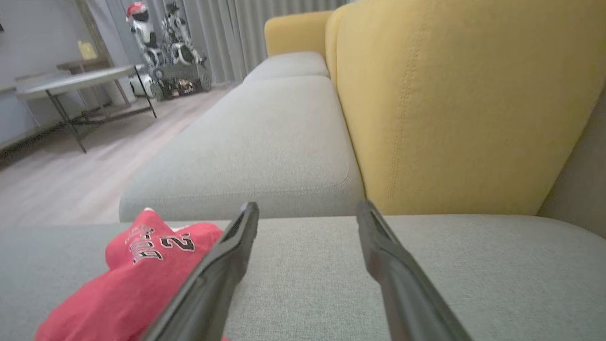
depth to the table near (71,85) - 1592 mm
depth at the garment near (131,284) - 184 mm
extra depth of the spot at pixel (411,83) over the spot at pixel (88,316) - 179 mm
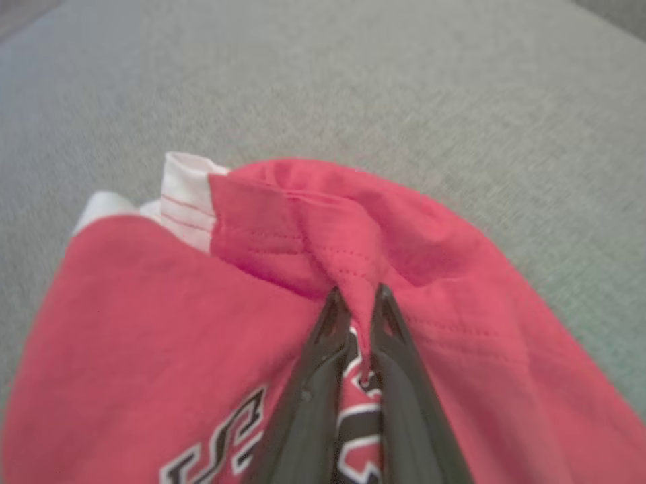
depth to the spot at pixel (446,249) - 108 mm
depth at the spot at pixel (73,161) - 190 mm
